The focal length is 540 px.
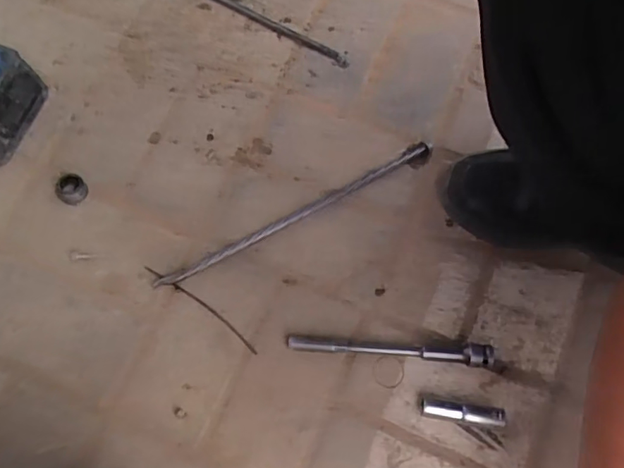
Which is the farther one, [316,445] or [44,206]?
[44,206]

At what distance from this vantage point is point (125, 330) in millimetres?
549

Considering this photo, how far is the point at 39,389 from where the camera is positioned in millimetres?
530

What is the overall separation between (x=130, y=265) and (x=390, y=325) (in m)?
0.28

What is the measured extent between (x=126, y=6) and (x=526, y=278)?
1.858 feet

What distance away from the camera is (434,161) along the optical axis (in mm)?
610

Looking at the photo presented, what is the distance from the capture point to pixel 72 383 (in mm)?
533

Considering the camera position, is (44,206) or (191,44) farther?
(191,44)

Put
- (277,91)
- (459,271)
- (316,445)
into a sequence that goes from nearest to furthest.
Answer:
(316,445)
(459,271)
(277,91)

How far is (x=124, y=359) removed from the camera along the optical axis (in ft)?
1.77

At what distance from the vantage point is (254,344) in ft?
1.81

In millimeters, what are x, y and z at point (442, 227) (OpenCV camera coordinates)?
(143, -7, 593)

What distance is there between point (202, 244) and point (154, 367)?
134 mm

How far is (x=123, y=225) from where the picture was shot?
58.4cm

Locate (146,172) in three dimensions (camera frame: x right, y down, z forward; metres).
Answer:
(-0.186, -0.069, 0.606)

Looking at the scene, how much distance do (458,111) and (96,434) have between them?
0.52 meters

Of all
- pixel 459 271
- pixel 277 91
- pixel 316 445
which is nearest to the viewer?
pixel 316 445

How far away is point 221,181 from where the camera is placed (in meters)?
0.60

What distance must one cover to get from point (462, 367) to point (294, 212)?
0.777ft

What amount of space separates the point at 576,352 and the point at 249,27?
0.52 m

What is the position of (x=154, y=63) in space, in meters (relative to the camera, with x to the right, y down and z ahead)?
(-0.188, -0.203, 0.645)

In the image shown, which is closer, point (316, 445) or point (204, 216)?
point (316, 445)

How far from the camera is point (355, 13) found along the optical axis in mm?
662
